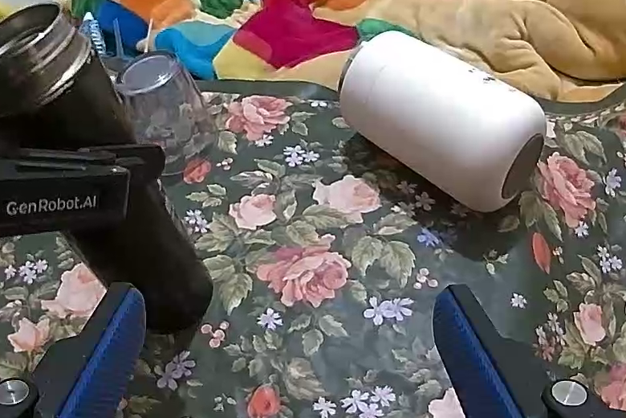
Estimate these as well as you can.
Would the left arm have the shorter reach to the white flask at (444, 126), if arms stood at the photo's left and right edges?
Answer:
no
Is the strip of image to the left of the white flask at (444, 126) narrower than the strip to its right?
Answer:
no
